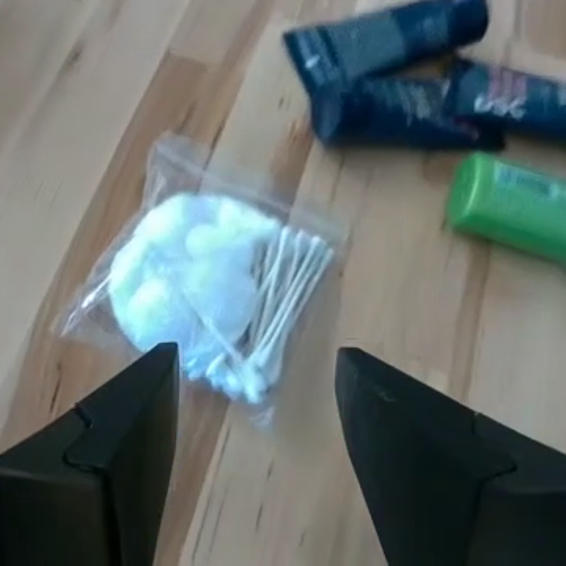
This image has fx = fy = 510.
How far must the end effector move forward until its tips are level with the green PERT bottle? Report lengths in m. Number only. 0.129
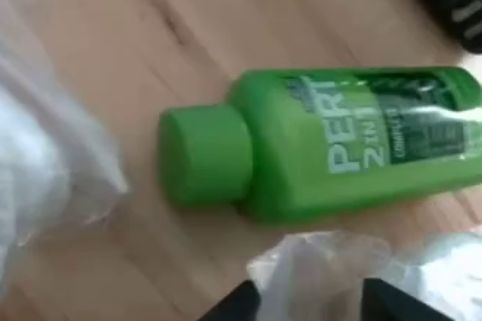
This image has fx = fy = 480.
How far must the end effector move forward until its tips are level with the green tube? Report lengths in m. Number only. 0.012
